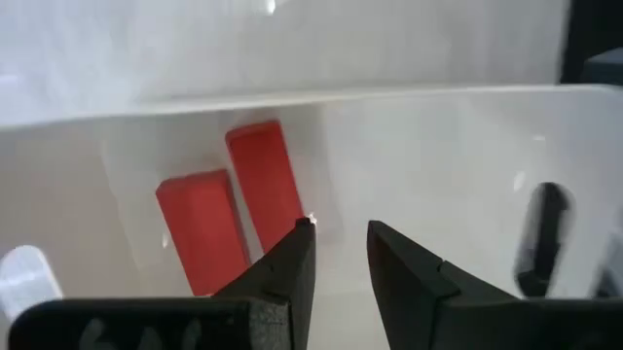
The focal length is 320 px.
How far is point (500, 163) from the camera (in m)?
0.192
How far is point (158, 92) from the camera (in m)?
0.142
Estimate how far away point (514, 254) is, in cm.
21.8
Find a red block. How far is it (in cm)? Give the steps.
Location: (196, 198)
Opposite edges: (174, 242), (238, 220)
Apparent size = √((238 - 174)² + (242 - 220)²) = 68 px
Actual size ≈ 3.1 cm
Depth = focal length × actual size / apparent size = 320 × 3.1 / 68 = 14.6 cm
